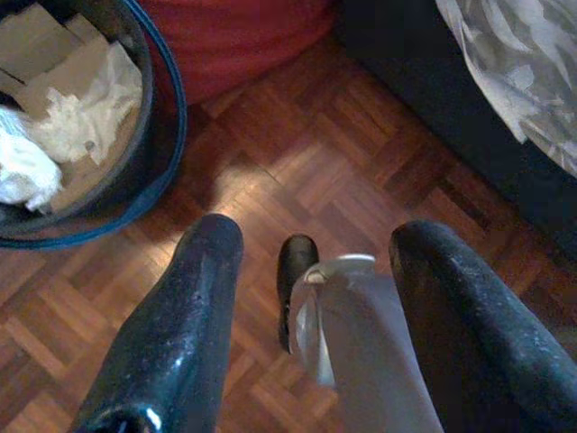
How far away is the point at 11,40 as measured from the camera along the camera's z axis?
444mm

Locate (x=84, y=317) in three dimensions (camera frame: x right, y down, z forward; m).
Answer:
(-0.346, 0.169, 0.609)

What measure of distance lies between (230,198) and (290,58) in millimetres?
275

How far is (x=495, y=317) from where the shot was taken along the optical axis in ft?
0.199

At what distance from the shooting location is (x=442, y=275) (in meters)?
0.073

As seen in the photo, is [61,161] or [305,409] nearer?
[61,161]

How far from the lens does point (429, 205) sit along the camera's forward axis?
649mm

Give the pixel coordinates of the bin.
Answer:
(135, 172)

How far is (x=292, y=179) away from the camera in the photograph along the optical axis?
0.643 metres

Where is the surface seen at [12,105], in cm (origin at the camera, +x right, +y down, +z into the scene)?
(-36.8, -15.0, 47.9)

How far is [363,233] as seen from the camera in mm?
641

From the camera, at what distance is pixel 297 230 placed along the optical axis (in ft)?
2.091

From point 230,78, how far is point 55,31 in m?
0.233

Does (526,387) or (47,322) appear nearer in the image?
(526,387)

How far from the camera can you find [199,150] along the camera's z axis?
63.7cm

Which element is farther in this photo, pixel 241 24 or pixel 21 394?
pixel 21 394

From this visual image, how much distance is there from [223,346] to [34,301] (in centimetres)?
68.9

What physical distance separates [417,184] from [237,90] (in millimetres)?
367
